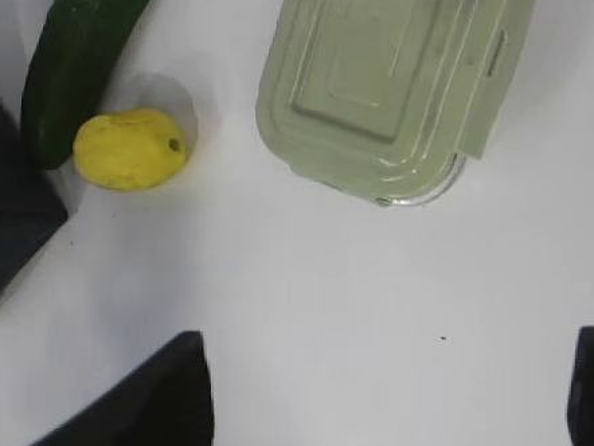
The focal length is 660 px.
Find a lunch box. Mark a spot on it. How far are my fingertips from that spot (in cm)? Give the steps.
Where the fingertips would meet: pixel (386, 374), depth ≈ 12.1 cm
Lunch box: pixel (398, 61), depth ≈ 26.9 cm
Ahead = object depth − fingertip depth = 26.9 − 12.1 = 14.8 cm
Right of the fingertips ≈ 0.4 cm
Down from the fingertips ≈ -9.7 cm
Distance = √(ahead² + right² + down²) = √(14.8² + 0.4² + (-9.7)²) = 17.7 cm
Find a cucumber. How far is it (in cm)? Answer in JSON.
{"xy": [93, 36], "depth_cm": 38.0}
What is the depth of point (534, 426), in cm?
30.7
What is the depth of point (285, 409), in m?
0.365
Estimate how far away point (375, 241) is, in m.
0.340
